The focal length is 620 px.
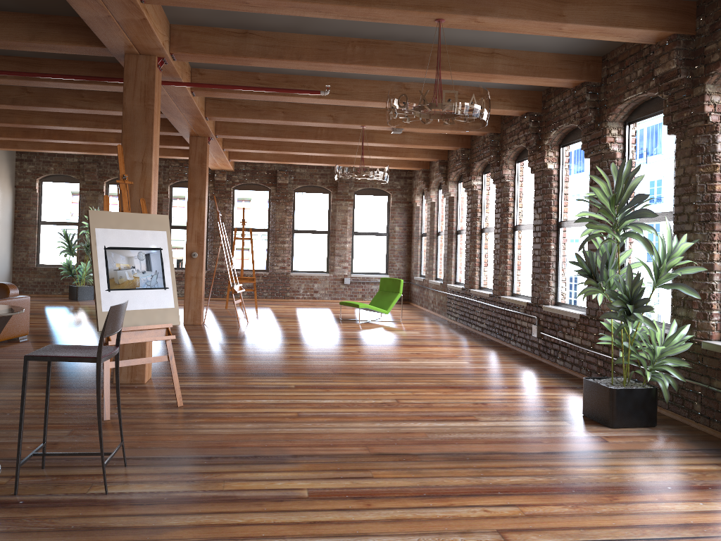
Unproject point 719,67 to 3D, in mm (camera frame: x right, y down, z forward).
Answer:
(2724, -1318, 4737)

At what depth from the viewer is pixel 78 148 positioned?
12.7 metres

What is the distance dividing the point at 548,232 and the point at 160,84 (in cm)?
487

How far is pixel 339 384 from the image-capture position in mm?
6042

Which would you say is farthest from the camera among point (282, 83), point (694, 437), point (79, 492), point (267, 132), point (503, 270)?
point (267, 132)

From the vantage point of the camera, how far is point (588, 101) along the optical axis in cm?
645

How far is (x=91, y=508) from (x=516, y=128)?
728 centimetres

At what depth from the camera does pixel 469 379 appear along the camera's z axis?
6.50m

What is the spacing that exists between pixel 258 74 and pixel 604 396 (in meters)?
5.16

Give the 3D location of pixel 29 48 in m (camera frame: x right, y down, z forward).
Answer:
(-3.14, -1.83, 5.91)

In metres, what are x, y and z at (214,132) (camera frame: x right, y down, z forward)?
(-2.38, -1.77, 10.15)

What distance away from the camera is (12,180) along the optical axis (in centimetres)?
1421

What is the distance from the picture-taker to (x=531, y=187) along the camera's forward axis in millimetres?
8738

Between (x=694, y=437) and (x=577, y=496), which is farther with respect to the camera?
(x=694, y=437)

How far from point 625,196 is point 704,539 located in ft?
8.56

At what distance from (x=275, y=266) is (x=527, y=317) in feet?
26.6

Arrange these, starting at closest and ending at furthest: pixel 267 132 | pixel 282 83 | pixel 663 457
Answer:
pixel 663 457
pixel 282 83
pixel 267 132

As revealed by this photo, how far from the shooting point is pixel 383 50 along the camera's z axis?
6.15m

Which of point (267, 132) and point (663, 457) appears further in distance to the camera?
point (267, 132)

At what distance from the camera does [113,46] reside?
5.62 metres

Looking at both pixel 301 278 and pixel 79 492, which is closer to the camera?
pixel 79 492

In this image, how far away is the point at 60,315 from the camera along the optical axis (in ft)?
35.9

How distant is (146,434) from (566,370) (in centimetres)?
471
